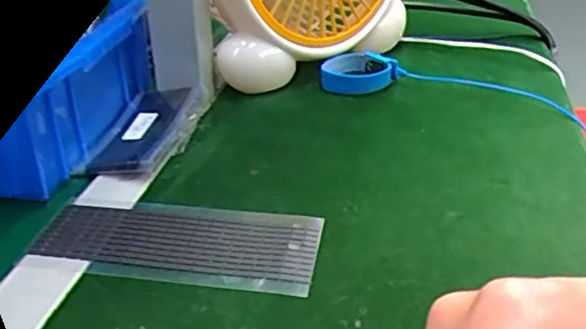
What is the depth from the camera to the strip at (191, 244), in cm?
36.9
